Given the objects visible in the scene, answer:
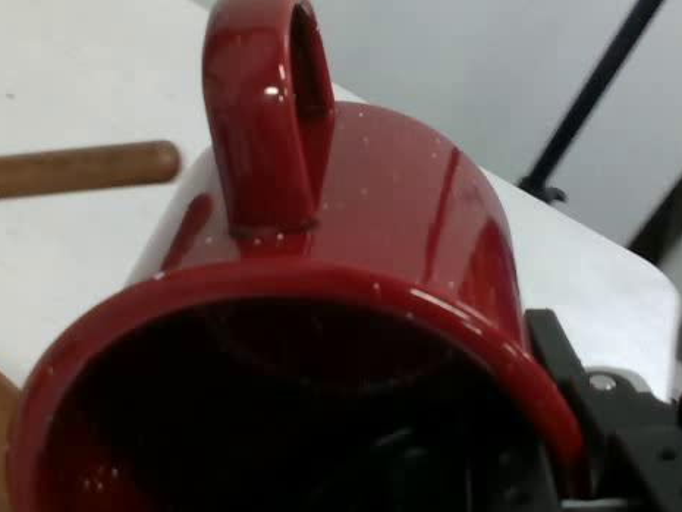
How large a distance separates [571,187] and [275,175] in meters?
0.911

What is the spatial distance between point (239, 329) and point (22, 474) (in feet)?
0.239

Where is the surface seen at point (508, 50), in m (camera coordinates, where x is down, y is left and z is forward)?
(-0.220, -0.179, 0.946)

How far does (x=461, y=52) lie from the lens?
95.5 cm

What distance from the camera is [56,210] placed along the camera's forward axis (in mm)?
414

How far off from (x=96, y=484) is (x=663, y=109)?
86.5cm

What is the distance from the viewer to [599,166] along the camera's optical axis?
97.7cm

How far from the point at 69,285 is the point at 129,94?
16.1cm

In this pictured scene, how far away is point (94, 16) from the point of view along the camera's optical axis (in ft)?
1.818

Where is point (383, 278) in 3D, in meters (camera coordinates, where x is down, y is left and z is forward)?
(0.003, -0.006, 0.124)

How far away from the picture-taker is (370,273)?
0.405ft

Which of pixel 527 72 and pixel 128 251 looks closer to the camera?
pixel 128 251

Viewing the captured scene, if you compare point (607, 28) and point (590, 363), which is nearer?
point (590, 363)

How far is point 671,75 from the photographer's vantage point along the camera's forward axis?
0.894 meters

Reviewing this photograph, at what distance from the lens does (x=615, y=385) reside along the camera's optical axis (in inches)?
5.81

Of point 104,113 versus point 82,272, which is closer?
point 82,272

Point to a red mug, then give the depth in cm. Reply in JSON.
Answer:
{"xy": [386, 220], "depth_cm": 14.1}

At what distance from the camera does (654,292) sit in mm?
572
